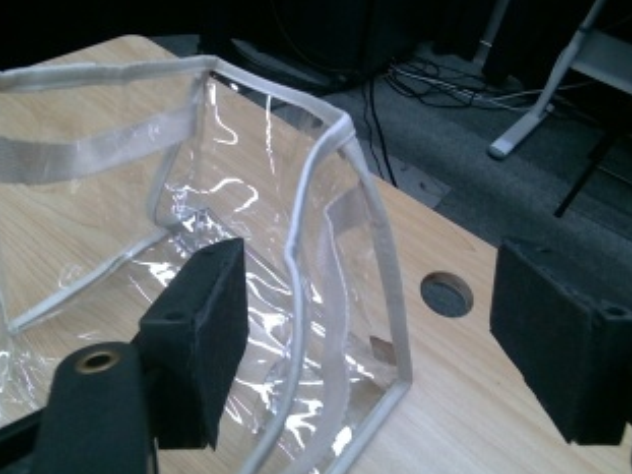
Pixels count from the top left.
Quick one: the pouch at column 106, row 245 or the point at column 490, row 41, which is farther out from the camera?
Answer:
the point at column 490, row 41
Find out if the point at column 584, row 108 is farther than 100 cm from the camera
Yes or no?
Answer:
yes
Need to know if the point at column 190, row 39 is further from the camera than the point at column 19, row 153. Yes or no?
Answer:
yes
